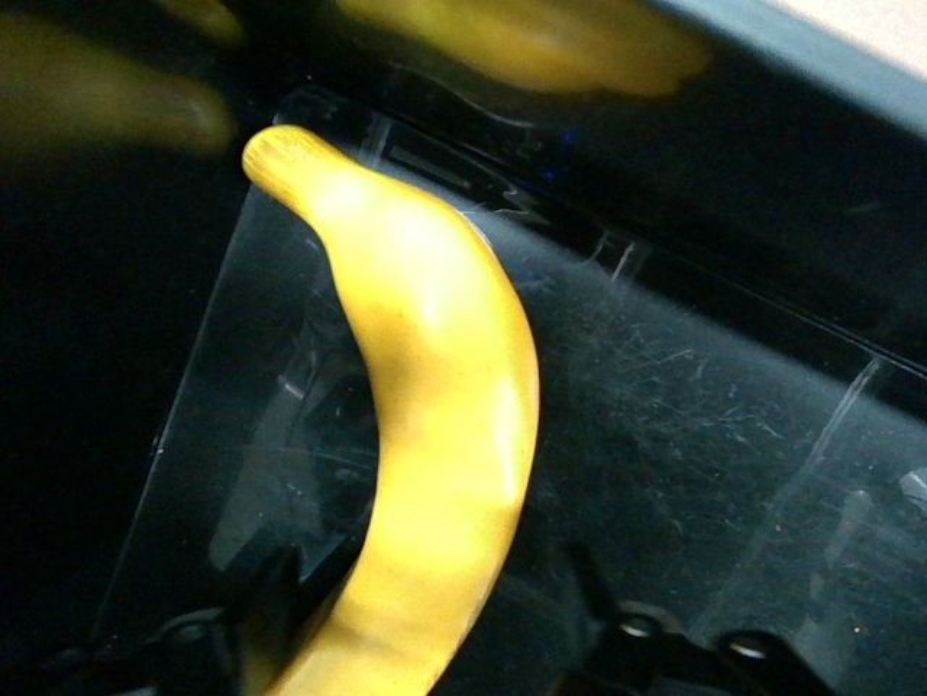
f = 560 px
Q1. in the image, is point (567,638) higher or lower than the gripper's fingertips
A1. lower

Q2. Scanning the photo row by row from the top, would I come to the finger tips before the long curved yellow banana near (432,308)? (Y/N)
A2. N

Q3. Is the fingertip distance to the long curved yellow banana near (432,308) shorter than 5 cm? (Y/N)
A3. N

